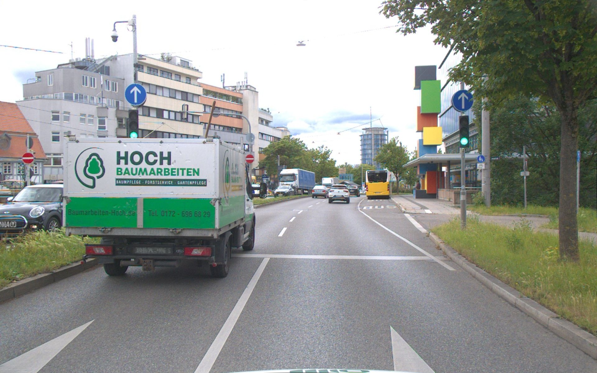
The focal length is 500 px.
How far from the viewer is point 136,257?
6.72 meters

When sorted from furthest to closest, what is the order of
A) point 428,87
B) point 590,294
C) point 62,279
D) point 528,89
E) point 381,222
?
point 428,87
point 381,222
point 528,89
point 62,279
point 590,294

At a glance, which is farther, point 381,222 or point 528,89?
point 381,222

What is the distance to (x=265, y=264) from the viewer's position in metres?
9.56

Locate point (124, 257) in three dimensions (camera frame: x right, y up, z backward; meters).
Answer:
(-2.40, -0.94, -6.73)

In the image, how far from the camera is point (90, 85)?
7820 centimetres

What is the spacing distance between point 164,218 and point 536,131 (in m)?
27.3

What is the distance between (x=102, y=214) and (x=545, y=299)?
556 cm

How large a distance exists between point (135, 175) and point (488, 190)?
81.5ft

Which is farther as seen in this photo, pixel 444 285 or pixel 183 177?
pixel 444 285

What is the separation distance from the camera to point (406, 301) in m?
6.80

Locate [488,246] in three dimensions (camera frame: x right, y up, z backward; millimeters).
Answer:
(3925, -1268, -10667)

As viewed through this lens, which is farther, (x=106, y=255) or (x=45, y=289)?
(x=45, y=289)

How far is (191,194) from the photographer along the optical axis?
20.6ft

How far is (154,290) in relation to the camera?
730 cm

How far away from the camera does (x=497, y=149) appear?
1218 inches

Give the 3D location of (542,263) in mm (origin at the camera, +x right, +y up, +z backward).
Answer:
(3939, -1260, -8276)

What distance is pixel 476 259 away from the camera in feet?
30.4

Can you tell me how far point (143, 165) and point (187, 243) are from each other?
107cm

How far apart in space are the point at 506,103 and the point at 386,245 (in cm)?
487

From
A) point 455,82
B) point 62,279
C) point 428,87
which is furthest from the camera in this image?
point 428,87

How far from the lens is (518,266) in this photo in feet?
25.7

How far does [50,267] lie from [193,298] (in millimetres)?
2618
